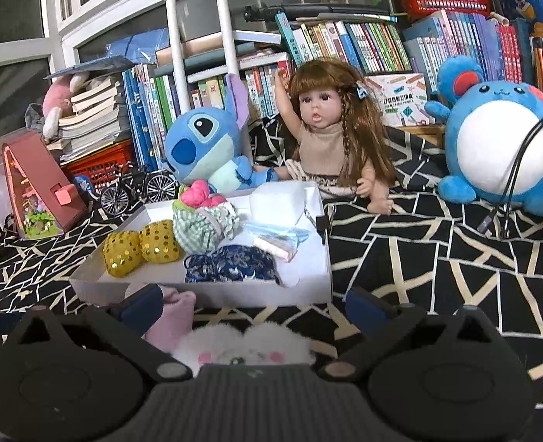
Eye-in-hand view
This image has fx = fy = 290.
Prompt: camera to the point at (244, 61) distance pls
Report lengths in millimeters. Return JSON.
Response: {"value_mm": 480}

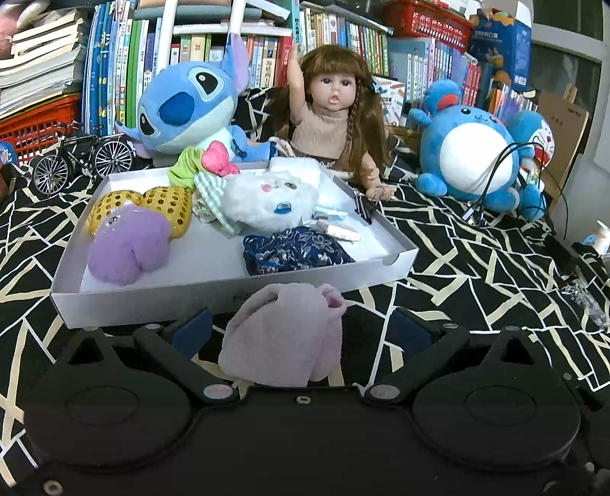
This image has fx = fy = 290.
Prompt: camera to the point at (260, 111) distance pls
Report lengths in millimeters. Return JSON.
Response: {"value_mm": 441}

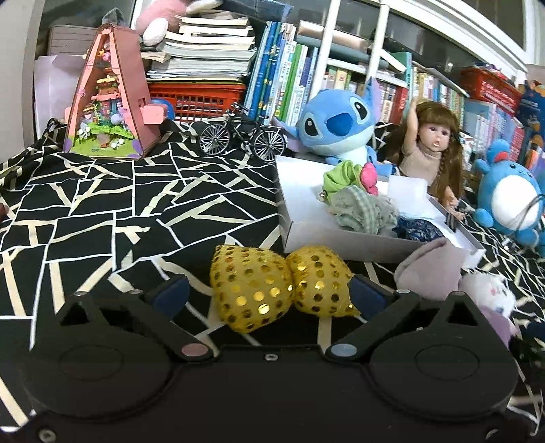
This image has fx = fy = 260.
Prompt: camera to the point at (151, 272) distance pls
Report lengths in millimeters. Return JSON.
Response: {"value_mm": 188}

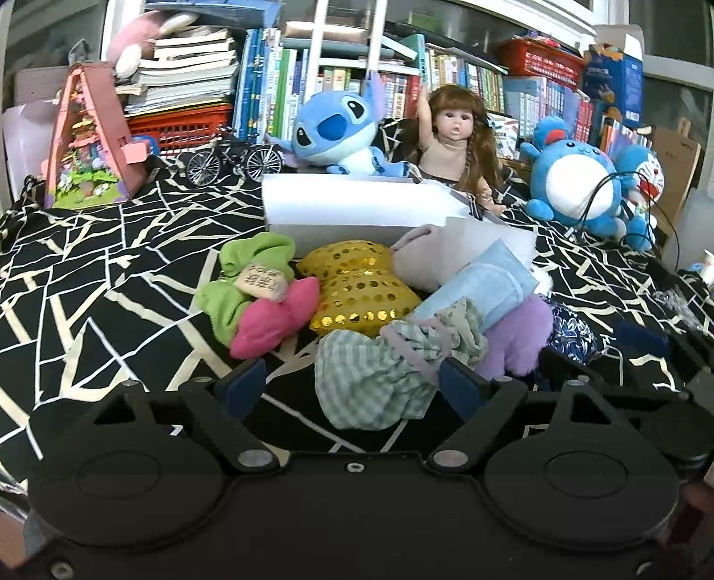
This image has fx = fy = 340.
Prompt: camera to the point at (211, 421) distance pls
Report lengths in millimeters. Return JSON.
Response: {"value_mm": 68}

